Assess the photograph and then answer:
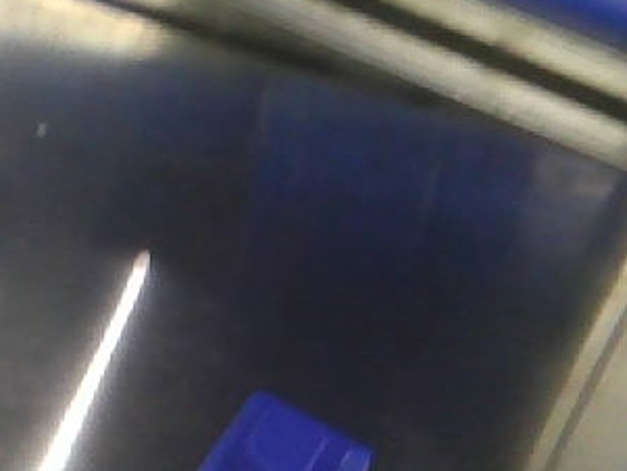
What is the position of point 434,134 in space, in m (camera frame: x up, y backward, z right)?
(0.055, -0.576, 0.066)

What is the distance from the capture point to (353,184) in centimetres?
53.8

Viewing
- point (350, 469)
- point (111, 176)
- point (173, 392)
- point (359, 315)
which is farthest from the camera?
point (111, 176)

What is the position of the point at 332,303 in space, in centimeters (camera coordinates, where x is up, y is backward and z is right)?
(-3.1, -47.8, 0.9)

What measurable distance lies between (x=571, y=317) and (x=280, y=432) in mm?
210

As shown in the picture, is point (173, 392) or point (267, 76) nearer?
point (173, 392)

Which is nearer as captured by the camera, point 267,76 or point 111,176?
point 111,176

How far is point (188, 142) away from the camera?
0.541m

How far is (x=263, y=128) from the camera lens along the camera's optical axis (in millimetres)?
558

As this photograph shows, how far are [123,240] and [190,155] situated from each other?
0.072 metres

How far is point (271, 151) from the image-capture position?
1.794ft

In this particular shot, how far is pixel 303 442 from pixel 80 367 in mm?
139

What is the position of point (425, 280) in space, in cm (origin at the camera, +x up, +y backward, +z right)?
(-2.1, -49.8, 5.3)

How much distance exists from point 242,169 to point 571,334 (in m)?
0.179

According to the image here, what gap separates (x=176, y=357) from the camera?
1.450ft

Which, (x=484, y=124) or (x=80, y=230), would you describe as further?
(x=484, y=124)

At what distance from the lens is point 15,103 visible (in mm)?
542

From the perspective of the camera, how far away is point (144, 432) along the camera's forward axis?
16.26 inches

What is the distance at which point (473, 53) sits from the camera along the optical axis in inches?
23.31

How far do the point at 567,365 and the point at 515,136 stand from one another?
0.524 feet

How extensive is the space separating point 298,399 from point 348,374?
2.7 centimetres

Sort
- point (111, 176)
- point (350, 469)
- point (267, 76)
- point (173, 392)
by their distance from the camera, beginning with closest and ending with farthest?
point (350, 469) → point (173, 392) → point (111, 176) → point (267, 76)

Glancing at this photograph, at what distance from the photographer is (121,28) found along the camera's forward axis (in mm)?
600
